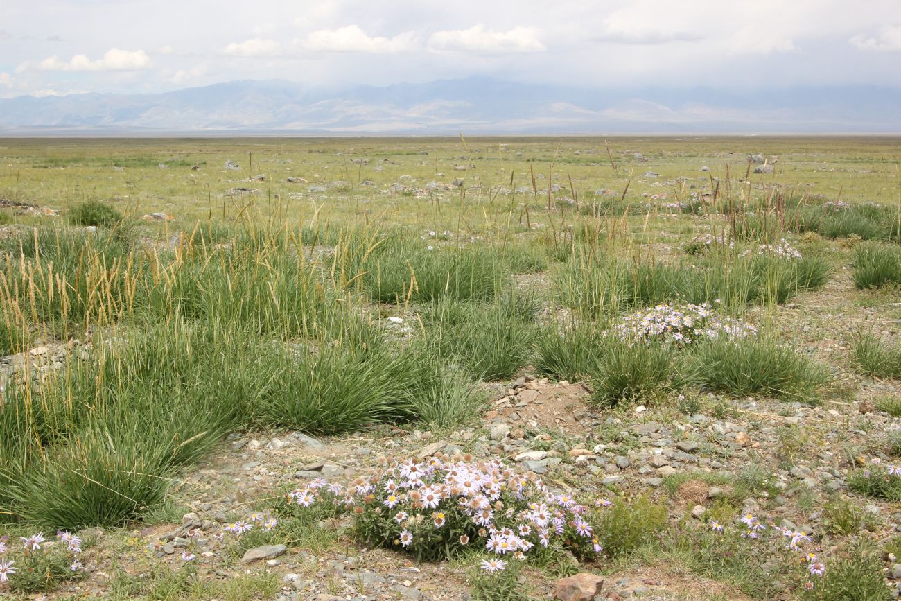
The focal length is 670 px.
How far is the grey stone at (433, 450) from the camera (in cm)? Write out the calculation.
Endpoints: (418, 455), (448, 442)
Physical span ~ 19.4 cm
Apparent span = sqrt((448 - 418)**2 + (455 - 442)**2) = 33 px
Distance = focal length * physical span / apparent span = 670 * 19.4 / 33 = 393.9 cm
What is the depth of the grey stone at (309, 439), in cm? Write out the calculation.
Endpoints: (292, 433), (323, 448)
Physical span ~ 21.7 cm
Apparent span = sqrt((323 - 292)**2 + (448 - 433)**2) = 34 px
Distance = focal length * physical span / apparent span = 670 * 21.7 / 34 = 427.6 cm
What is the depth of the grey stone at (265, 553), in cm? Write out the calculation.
Endpoints: (241, 557), (285, 549)
Physical span ~ 20.2 cm
Apparent span = sqrt((285 - 241)**2 + (557 - 549)**2) = 45 px
Distance = focal length * physical span / apparent span = 670 * 20.2 / 45 = 300.8 cm
